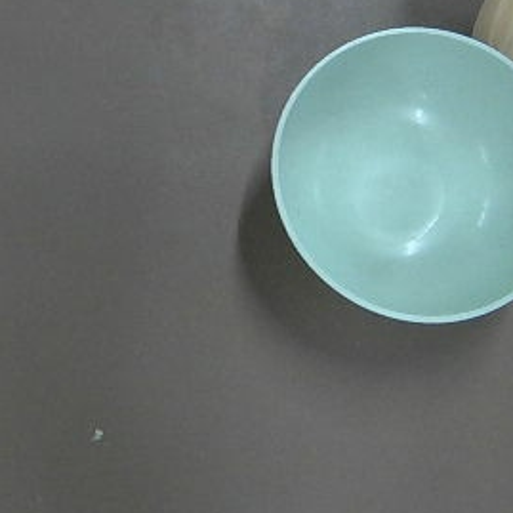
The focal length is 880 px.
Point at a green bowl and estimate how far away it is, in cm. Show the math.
Position in the image: (424, 159)
Edges: (423, 29), (423, 321)
Size in the image = 321 - 29 = 292 px
Physical size ≈ 13.2 cm
Distance from the camera = focal length · physical size / size in the image = 880 · 13.2 / 292 = 39.8 cm
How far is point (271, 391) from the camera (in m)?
0.429
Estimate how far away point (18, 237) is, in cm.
44.8
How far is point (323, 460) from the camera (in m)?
0.422
